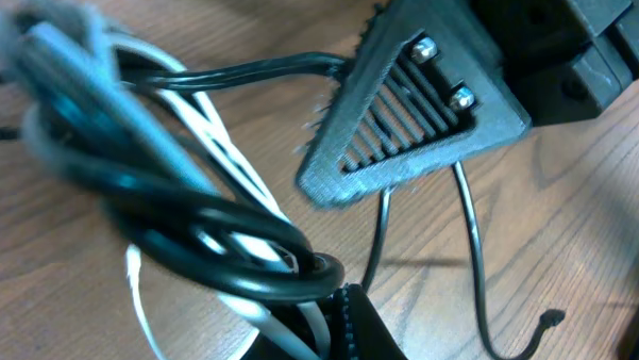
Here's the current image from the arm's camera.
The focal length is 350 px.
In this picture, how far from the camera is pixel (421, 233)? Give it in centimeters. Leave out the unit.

30.0

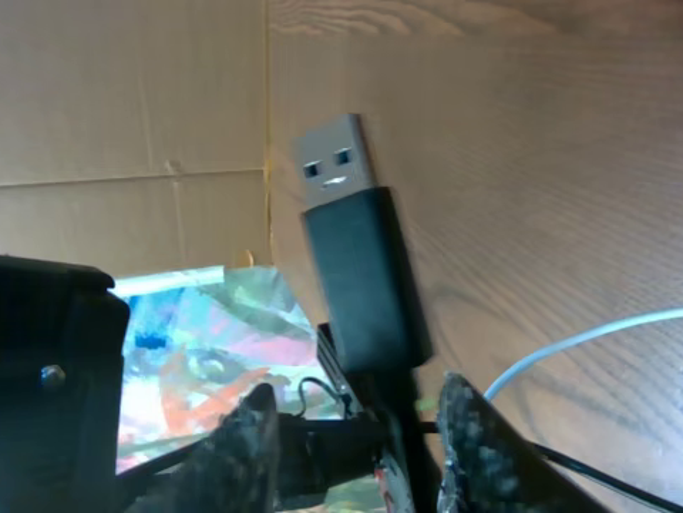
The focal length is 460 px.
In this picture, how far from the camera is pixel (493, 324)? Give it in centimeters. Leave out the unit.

33.4

